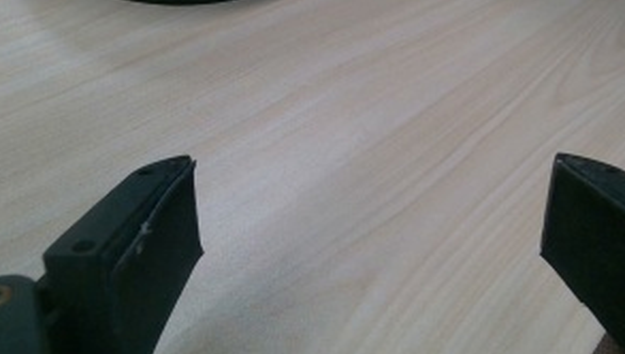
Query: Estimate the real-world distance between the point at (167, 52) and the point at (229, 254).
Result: 9 cm
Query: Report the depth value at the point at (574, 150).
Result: 21 cm
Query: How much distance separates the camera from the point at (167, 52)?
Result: 19 cm
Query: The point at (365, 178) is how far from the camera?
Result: 18 cm
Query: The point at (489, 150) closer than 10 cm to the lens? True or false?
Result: False
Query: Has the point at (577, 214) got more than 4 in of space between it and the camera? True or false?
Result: False
